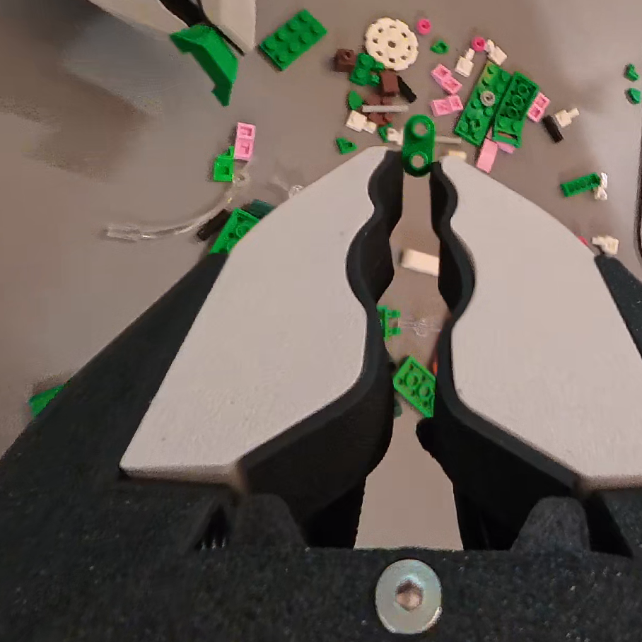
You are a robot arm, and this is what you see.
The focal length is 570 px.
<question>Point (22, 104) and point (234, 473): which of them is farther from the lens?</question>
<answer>point (22, 104)</answer>
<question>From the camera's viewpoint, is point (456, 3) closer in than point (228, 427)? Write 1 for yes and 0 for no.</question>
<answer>0</answer>
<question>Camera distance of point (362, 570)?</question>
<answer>around 0.057 m</answer>
